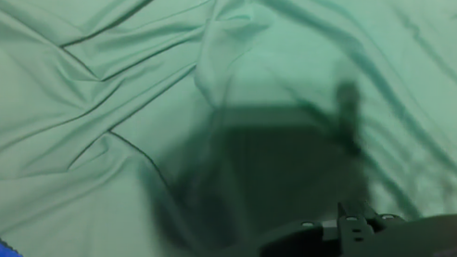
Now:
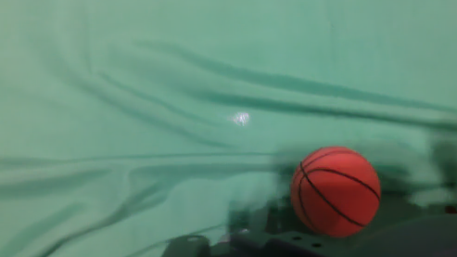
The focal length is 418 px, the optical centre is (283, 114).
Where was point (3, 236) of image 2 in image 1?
out of view
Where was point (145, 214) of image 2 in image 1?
out of view
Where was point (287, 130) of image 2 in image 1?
out of view
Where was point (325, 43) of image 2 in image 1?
out of view
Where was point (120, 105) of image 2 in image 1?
out of view
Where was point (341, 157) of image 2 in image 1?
out of view
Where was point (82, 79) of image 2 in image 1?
out of view
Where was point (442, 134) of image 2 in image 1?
out of view
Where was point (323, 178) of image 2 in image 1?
out of view
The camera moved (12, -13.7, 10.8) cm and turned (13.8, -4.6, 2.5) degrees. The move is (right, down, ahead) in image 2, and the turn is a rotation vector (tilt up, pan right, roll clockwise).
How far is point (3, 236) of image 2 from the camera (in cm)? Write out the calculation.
Match in image 1: out of view, so can't triangulate
Depth ≈ 29.2 cm
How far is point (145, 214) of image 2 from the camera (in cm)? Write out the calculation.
Match in image 1: out of view, so can't triangulate
Depth ≈ 30.2 cm
